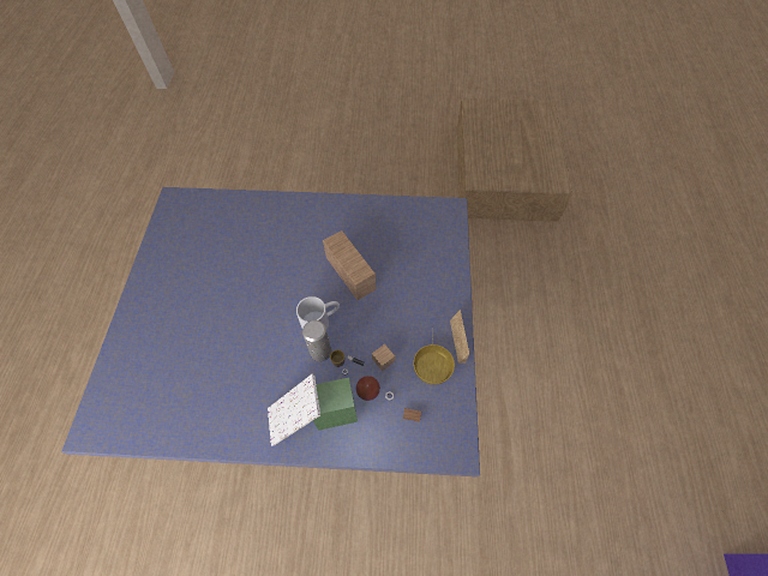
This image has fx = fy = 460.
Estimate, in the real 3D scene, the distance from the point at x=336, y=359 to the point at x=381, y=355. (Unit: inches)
4.5
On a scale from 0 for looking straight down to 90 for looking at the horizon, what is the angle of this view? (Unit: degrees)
30
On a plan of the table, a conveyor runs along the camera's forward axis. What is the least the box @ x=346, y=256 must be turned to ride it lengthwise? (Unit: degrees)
33
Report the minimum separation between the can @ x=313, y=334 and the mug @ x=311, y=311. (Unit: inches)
0.8
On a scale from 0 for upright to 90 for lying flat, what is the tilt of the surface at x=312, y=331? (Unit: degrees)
88
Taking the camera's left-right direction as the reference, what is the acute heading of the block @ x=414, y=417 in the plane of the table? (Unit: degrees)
11
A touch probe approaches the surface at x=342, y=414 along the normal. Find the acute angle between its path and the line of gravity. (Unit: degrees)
89
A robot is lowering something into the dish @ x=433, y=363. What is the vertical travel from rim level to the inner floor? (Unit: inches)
1.0
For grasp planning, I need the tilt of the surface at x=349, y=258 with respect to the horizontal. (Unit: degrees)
0
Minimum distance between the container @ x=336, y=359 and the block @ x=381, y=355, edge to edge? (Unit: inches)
2.6
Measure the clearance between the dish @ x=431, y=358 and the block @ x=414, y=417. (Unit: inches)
2.7
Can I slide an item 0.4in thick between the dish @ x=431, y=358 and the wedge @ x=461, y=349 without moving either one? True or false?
True
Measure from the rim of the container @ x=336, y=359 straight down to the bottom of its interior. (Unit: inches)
0.9
